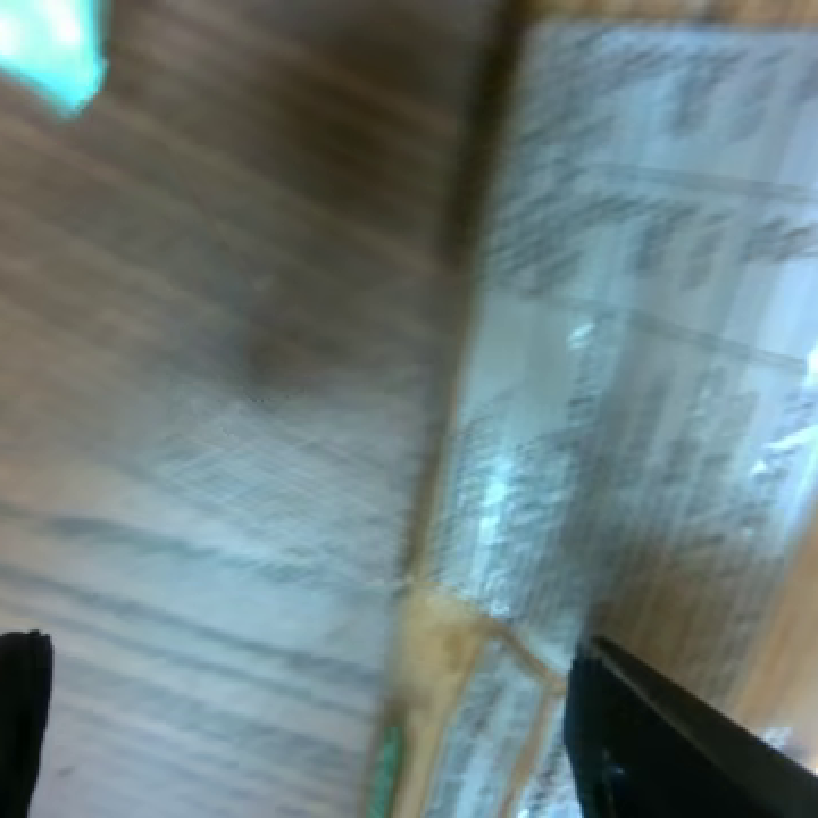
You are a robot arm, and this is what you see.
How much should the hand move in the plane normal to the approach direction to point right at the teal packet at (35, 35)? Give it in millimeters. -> left: 35; up: 75
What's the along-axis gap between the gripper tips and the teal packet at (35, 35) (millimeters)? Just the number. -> 33
